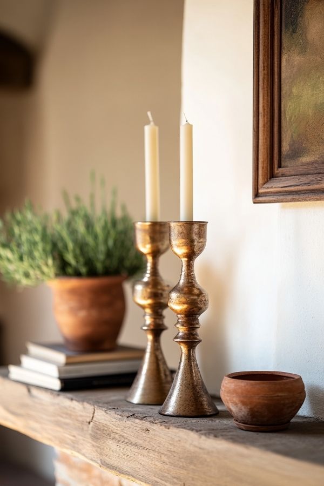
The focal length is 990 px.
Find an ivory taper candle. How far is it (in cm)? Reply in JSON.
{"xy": [152, 170], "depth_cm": 156.4}
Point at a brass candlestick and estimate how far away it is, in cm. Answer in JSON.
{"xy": [188, 324], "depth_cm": 142.0}
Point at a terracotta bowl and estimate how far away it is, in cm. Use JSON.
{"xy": [262, 399], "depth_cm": 128.5}
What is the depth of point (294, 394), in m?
1.295
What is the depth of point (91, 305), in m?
1.742
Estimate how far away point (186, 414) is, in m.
1.395
